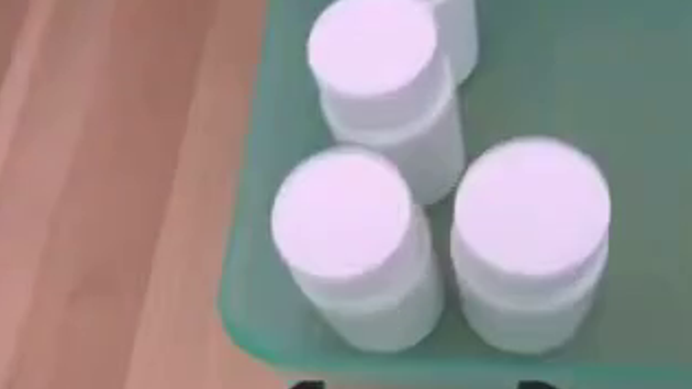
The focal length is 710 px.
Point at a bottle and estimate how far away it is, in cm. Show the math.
Pixel: (350, 225)
Edge pixels: (299, 289), (423, 214)
Size in pixels = sqrt((423 - 299)^2 + (289 - 214)^2) = 145 px
Actual size: about 3.6 cm
Depth = focal length * actual size / size in pixels = 710 * 3.6 / 145 = 17.6 cm
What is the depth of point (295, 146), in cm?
21.9
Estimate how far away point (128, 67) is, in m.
0.303
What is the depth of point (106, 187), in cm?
28.4
